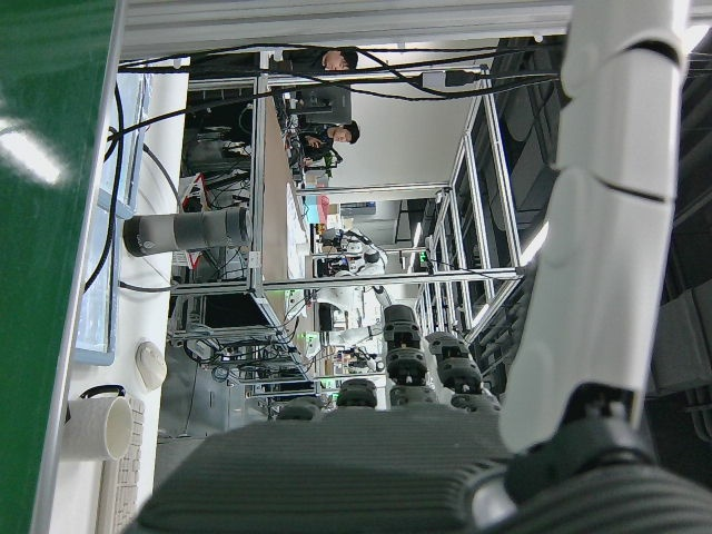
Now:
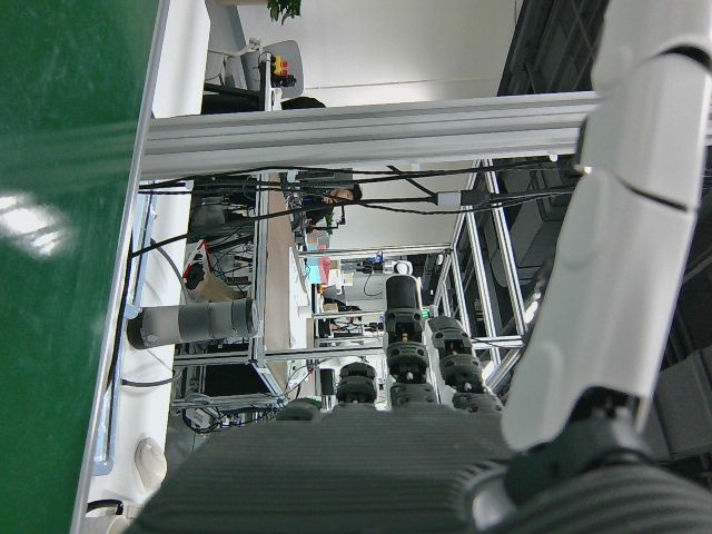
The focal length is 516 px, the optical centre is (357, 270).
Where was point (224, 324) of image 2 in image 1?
[218, 233]
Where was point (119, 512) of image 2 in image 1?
[121, 395]
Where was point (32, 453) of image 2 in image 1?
[24, 228]
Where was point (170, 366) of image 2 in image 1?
[168, 281]
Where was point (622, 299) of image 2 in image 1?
moved
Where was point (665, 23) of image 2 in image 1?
moved
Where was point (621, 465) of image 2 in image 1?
on the gripper
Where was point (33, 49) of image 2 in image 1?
out of view
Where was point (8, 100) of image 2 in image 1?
out of view
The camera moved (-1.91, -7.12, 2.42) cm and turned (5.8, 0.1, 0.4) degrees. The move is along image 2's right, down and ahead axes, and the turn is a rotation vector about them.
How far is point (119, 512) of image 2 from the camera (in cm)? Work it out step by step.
In image 1: (121, 395)
Lens distortion: small
With the camera's turn undone = (121, 395) rotated by (-5.8, -0.1, -0.4) degrees = (114, 454)
Shift in y = 454 − 512 = -58 px
Pixels from centre = 454 − 270 = 184 px
Depth = (focal length × move down − pixels from centre × move ahead) / shift = (516 × (-7.12) − 184 × 2.42) / (-58) = (-3673.92 − 445.28) / (-58) = -4119.2 / (-58) = 71.0 cm
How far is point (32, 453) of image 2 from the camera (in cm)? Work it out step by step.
In image 1: (24, 228)
Lens distortion: small
With the camera's turn undone = (24, 228) rotated by (-5.8, -0.1, -0.4) degrees = (24, 283)
Shift in y = 283 − 453 = -170 px
Pixels from centre = 283 − 270 = 13 px
Depth = (focal length × move down − pixels from centre × move ahead) / shift = (516 × (-7.12) − 13 × 2.42) / (-170) = (-3673.92 − 31.46) / (-170) = -3705.38 / (-170) = 21.8 cm
